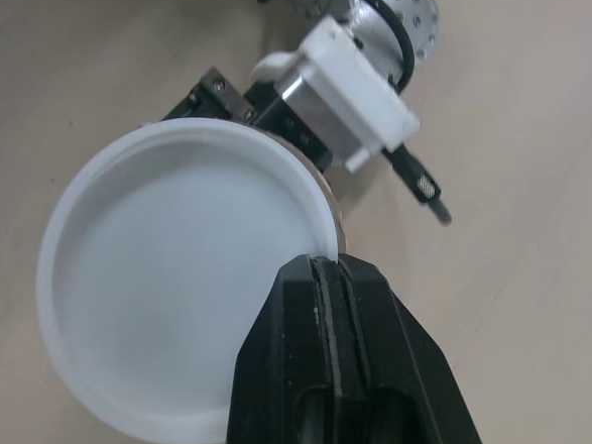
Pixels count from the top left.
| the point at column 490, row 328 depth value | 310 mm |
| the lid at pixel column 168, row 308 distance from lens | 102 mm |
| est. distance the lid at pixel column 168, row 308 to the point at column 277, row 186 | 43 mm |
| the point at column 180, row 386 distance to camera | 99 mm |
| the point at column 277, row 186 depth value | 101 mm |
